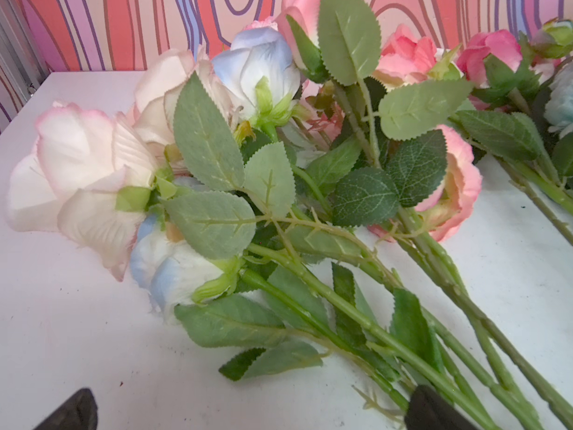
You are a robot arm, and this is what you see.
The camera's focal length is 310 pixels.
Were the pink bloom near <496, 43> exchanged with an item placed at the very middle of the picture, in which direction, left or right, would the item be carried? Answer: right
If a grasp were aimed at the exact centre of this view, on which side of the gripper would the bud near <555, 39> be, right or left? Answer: right
